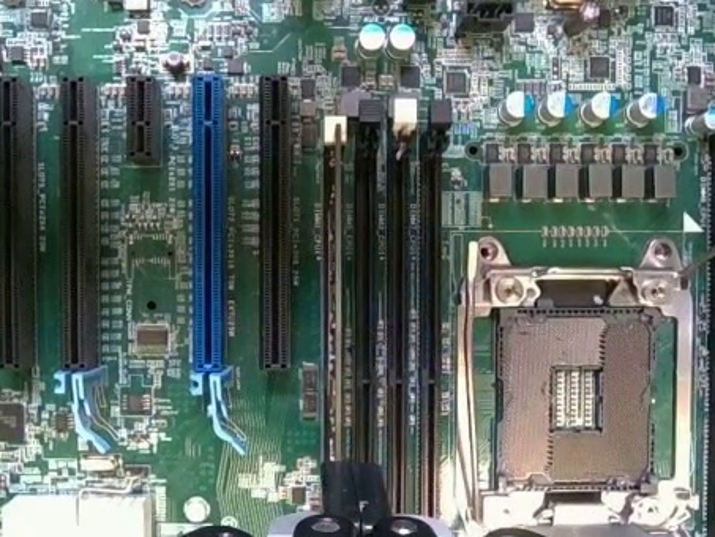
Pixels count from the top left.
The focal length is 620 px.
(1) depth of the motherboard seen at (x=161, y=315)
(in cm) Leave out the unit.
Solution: 19.3
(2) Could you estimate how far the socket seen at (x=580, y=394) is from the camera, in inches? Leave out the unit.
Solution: 8.0
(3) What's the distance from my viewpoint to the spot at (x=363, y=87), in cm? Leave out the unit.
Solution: 20.2
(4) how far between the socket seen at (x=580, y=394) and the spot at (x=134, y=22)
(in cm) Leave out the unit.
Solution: 18.5
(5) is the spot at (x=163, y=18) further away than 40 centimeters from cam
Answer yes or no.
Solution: no
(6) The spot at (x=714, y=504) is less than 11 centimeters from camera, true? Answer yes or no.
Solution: no
